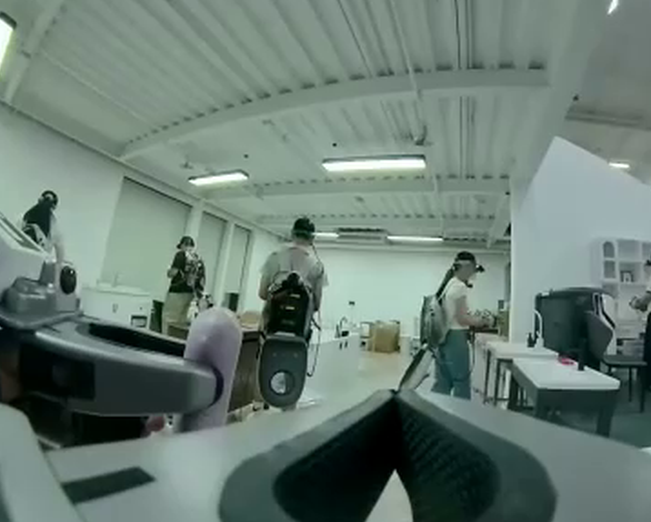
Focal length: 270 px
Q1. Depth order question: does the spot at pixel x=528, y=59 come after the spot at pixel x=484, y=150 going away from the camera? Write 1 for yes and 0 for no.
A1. 0

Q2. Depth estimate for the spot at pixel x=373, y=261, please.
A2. 17.0 ft.

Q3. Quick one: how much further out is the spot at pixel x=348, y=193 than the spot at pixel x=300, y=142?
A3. 2.9 ft.

